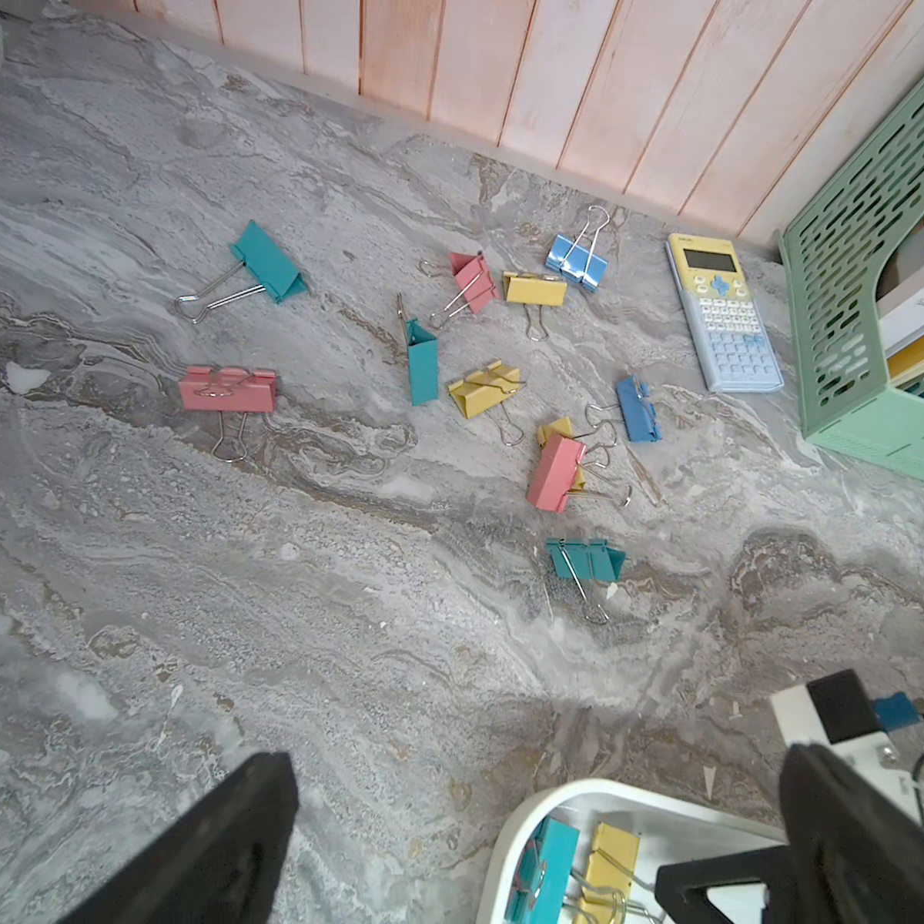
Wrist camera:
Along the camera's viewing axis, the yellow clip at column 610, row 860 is 291mm out.
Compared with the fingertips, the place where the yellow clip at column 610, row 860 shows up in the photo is lower.
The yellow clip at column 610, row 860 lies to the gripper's right.
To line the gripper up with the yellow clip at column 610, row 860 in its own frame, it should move 41mm right and 225mm down.
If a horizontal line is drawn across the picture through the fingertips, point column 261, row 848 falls below it.
